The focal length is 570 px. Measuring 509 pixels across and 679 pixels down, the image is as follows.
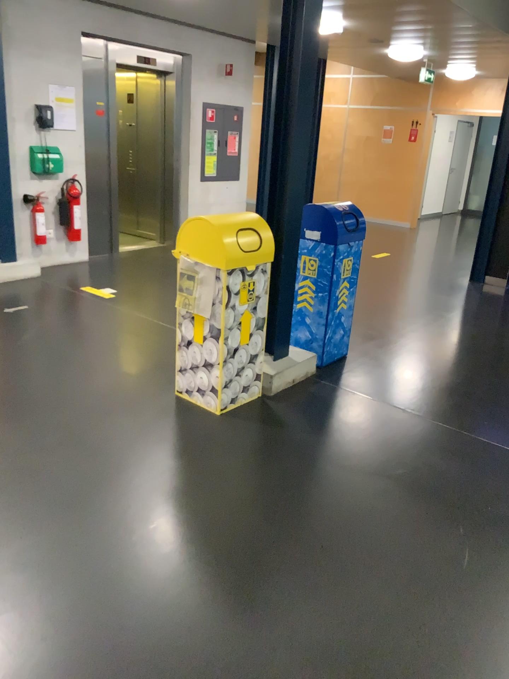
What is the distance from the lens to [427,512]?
2418 millimetres

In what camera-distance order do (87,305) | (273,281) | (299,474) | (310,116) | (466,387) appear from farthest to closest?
(87,305), (466,387), (273,281), (310,116), (299,474)

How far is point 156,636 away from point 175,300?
183cm

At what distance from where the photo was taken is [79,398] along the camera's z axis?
10.5 feet

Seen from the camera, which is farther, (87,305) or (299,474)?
(87,305)

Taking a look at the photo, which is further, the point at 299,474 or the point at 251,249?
the point at 251,249

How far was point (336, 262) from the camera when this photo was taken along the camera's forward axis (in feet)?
12.1

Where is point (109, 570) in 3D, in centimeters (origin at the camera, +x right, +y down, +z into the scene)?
(-50, 83, 198)

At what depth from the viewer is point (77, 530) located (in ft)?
7.08

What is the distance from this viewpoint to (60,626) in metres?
1.75

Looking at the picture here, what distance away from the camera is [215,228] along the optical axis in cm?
292

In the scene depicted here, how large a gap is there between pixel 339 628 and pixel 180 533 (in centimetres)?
69

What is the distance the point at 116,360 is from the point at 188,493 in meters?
1.52

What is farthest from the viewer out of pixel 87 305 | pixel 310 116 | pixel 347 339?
pixel 87 305

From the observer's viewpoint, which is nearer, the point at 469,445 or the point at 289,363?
the point at 469,445

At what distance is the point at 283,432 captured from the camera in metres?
2.99

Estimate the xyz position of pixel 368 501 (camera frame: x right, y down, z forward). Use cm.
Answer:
(50, 73, 246)

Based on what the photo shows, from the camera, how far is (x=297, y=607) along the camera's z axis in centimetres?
188

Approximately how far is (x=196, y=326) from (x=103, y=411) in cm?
68

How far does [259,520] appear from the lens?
7.55ft

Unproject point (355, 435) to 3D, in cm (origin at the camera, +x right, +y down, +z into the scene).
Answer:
(54, 54, 300)

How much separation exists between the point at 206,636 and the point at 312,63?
2746mm

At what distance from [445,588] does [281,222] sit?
2132mm
